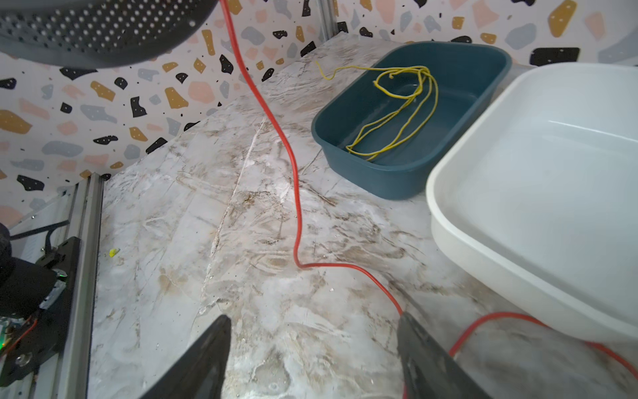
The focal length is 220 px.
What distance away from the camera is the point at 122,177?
1.626ft

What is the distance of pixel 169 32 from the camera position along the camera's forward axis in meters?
0.14

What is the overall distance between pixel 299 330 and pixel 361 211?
0.14 meters

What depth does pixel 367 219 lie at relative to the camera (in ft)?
0.88

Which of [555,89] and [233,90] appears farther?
[233,90]

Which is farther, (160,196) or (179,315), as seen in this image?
(160,196)

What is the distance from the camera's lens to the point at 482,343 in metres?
0.18

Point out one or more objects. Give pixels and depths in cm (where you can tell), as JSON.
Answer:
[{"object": "cable", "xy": [298, 207]}, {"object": "blue tub", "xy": [362, 173], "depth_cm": 24.9}]

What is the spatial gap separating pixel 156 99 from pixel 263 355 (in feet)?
1.94

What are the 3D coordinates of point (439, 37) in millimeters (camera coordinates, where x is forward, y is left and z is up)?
(452, -254, 301)

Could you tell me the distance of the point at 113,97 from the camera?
50.0 centimetres

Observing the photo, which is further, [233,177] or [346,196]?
[233,177]

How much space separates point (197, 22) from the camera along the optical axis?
5.79 inches

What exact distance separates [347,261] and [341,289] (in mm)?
28

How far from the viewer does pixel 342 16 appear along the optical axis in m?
0.62

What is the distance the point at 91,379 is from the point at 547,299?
0.42 metres

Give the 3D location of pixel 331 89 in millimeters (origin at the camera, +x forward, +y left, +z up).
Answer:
(468, -38, 211)

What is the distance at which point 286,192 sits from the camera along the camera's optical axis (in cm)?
33.0
